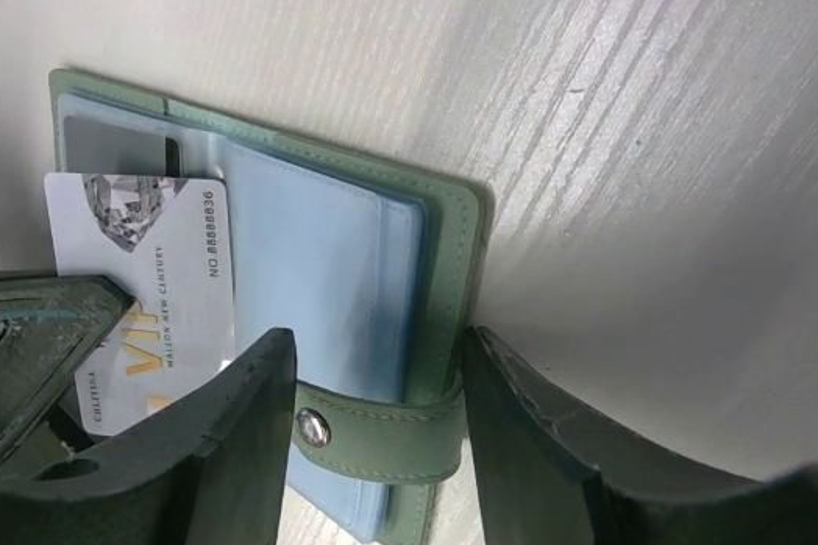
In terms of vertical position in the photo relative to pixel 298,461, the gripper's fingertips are further up.
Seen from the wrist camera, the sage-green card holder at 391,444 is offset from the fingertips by 0.1 inches right.
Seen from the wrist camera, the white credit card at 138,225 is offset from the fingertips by 2.6 inches left.
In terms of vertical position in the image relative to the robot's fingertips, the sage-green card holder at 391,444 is further down.
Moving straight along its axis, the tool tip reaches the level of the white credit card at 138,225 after 1.8 inches.
